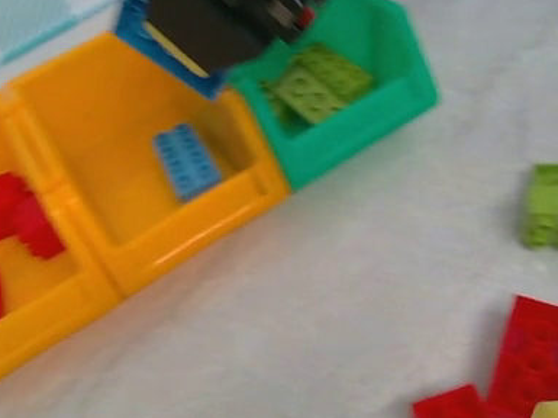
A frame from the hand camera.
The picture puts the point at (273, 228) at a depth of 0.377 m.
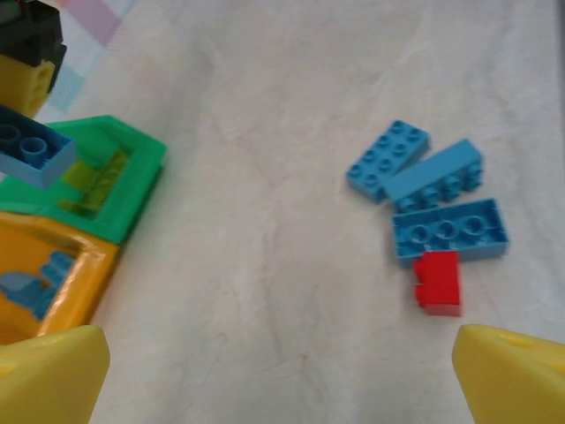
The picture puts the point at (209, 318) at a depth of 0.288 m.
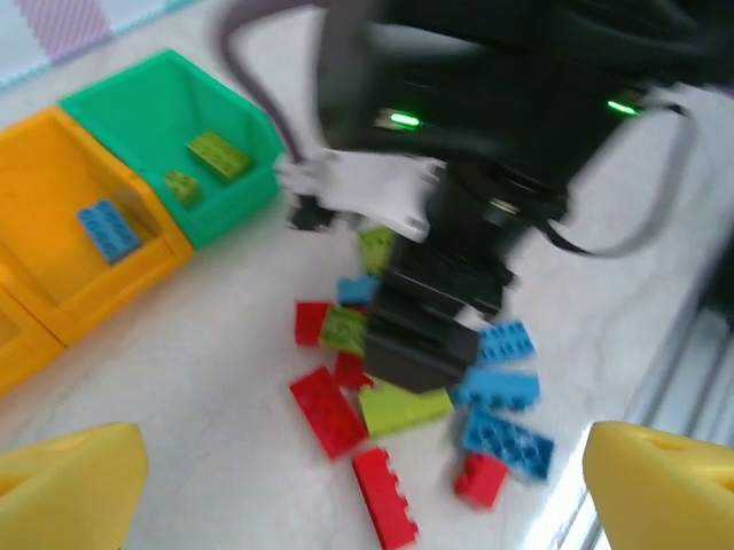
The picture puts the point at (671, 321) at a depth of 0.411 m.
